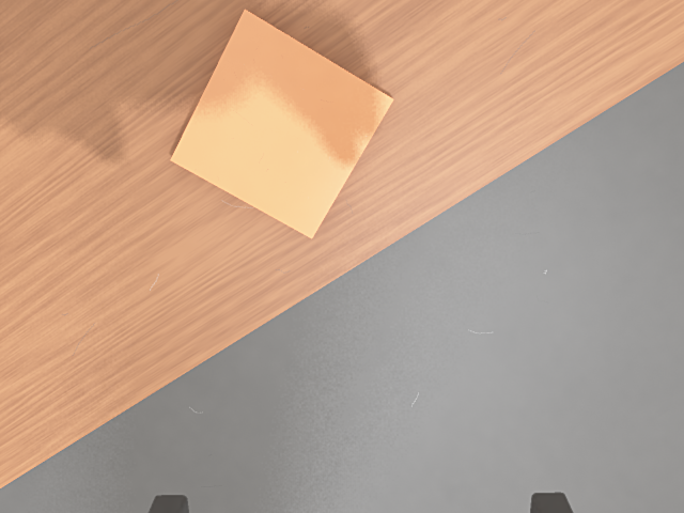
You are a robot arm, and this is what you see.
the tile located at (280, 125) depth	31.2 cm
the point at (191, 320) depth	35.3 cm
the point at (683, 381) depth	36.2 cm
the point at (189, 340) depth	35.7 cm
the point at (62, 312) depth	35.2 cm
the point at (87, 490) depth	38.9 cm
